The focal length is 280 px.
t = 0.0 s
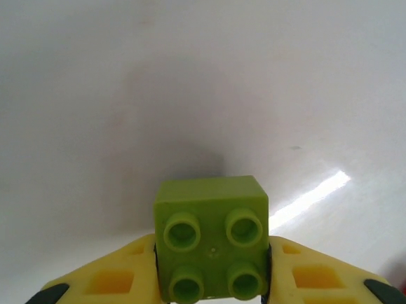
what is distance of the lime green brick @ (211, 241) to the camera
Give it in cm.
roughly 7.5 centimeters
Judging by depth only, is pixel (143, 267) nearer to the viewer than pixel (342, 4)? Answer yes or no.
yes
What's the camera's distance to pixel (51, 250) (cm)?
roughly 10.4 centimeters
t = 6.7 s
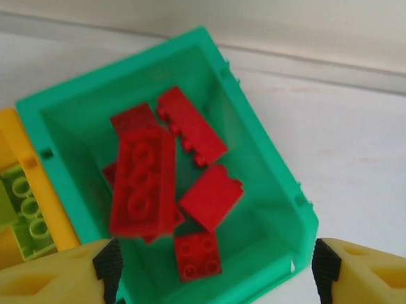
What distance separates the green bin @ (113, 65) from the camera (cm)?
roughly 16.1 centimeters
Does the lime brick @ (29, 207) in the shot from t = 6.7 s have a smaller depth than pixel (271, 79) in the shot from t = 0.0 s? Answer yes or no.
no
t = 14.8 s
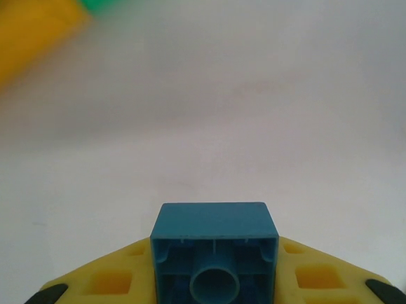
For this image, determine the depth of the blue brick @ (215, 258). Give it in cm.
roughly 7.2 centimeters
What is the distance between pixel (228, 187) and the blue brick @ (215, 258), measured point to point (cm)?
roughly 15.2 centimeters
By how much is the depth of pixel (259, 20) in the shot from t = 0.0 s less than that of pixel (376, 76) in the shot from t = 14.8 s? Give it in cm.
15.2 centimeters
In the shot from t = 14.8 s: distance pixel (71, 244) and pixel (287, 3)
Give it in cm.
roughly 27.0 centimeters
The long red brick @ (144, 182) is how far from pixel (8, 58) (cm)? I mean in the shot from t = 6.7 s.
roughly 17.7 centimeters
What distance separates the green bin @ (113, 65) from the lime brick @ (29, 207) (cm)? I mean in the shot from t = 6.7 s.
roughly 11.8 centimeters
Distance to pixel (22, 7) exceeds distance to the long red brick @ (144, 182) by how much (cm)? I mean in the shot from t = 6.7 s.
roughly 7.7 centimeters
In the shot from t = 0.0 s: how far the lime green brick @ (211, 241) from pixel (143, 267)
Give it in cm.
roughly 1.9 centimeters
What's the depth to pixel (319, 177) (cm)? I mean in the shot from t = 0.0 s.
roughly 11.1 centimeters
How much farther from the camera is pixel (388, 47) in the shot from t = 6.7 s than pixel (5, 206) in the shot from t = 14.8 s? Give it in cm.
4.0 centimeters
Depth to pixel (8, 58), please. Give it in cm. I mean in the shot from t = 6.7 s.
roughly 23.7 centimeters
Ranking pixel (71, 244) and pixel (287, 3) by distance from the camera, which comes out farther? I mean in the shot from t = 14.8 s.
pixel (287, 3)
